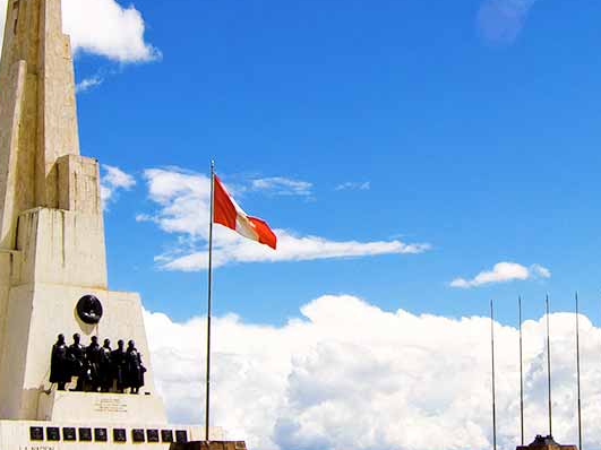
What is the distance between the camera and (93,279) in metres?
34.0

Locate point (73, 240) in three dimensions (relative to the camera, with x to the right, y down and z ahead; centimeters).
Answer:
(-603, 39, 3380)

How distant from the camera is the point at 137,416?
3084cm

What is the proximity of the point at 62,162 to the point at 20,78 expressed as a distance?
290cm

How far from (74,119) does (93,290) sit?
17.4ft

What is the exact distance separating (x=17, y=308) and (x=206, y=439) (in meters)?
7.30

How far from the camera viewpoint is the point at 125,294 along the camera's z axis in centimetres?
3415

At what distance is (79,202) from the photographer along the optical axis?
34.3 m

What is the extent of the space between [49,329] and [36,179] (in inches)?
198

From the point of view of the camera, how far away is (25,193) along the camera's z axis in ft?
116

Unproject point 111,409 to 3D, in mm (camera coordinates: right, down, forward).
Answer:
(-4497, 4414, 30541)

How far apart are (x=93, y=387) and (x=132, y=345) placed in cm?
166

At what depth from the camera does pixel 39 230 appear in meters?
33.3

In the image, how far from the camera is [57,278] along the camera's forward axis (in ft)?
109

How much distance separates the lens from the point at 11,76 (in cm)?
3596

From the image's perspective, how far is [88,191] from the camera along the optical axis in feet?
114

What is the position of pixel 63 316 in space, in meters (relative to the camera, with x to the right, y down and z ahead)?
(-6.04, 2.32, 32.72)
